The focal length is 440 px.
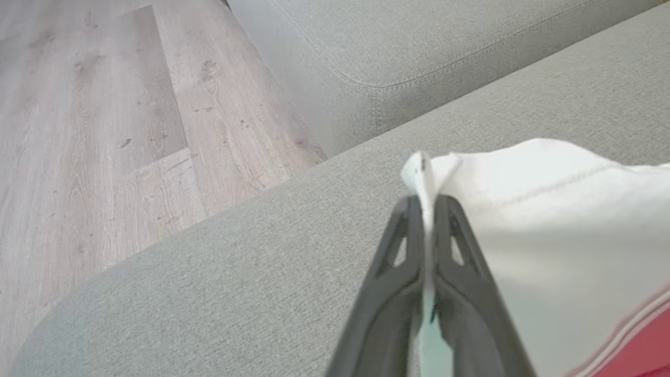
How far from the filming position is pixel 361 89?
0.556 m

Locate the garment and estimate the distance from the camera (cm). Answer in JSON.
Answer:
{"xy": [616, 231], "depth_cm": 10.9}

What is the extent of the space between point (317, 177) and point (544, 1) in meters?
0.419

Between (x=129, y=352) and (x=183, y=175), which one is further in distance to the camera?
(x=183, y=175)

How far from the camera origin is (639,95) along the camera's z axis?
0.328 meters

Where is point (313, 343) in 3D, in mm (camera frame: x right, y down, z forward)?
(-12, 95, 278)

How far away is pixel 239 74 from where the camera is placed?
54.50 inches

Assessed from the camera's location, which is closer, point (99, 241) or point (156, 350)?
point (156, 350)

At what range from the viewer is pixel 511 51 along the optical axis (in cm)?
54.0

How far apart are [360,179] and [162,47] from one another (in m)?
1.537

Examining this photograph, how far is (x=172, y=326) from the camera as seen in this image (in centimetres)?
33.3

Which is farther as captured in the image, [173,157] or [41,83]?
[41,83]

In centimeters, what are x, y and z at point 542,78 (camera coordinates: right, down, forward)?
(20.6, -11.2, 40.6)

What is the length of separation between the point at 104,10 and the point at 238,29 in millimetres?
895

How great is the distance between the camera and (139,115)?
137.1cm

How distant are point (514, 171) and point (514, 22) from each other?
52.0 centimetres

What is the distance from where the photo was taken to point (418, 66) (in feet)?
1.754

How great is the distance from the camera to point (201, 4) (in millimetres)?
1908
